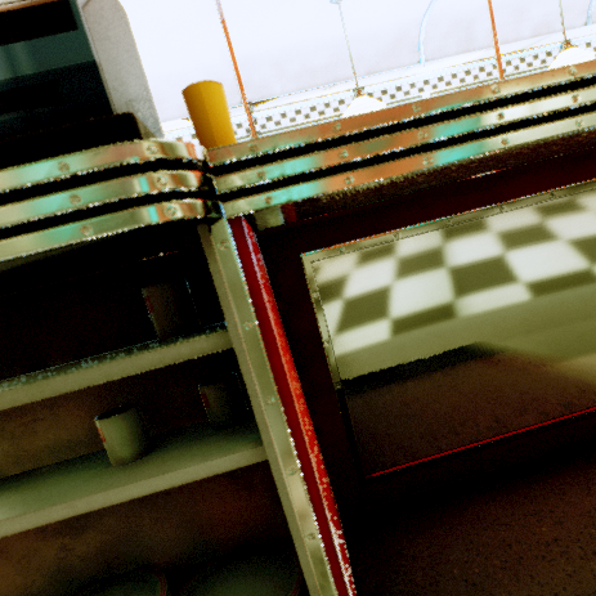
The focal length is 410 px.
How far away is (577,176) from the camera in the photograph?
973 mm

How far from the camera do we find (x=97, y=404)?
968 mm

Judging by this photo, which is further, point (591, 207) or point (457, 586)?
point (591, 207)

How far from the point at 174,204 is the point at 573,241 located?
100cm

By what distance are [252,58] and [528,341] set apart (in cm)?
430

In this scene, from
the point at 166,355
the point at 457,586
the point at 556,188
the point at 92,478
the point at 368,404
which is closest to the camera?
the point at 166,355

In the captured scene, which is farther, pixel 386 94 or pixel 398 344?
pixel 386 94

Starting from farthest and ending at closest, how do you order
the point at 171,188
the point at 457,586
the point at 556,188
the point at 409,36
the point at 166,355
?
the point at 409,36 > the point at 556,188 > the point at 457,586 > the point at 166,355 > the point at 171,188

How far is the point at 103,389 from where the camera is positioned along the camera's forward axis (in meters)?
0.97

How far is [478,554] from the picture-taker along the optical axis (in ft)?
3.08

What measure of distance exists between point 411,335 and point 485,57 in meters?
4.90

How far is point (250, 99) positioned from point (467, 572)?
15.7ft

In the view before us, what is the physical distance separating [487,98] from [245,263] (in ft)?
1.55

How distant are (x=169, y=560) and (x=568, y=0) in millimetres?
6219

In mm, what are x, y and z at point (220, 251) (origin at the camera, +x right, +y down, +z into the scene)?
(-119, -69, 680)

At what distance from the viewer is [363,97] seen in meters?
3.75

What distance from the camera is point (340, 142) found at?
2.23 feet

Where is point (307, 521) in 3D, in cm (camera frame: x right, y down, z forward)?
(2, 40, 71)

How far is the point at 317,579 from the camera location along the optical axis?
711 millimetres

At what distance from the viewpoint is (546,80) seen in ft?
2.21

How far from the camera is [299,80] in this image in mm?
4695

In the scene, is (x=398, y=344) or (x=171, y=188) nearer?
(x=171, y=188)

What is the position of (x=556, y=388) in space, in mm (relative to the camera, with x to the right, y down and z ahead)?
(811, 284, 1192)
